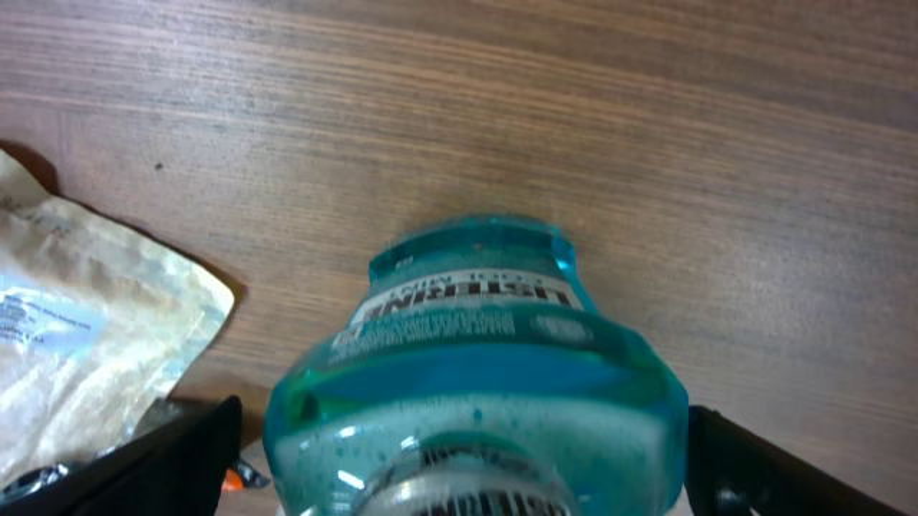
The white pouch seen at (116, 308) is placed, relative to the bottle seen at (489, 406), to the left in this shot.
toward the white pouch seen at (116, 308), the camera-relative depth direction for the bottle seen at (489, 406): farther
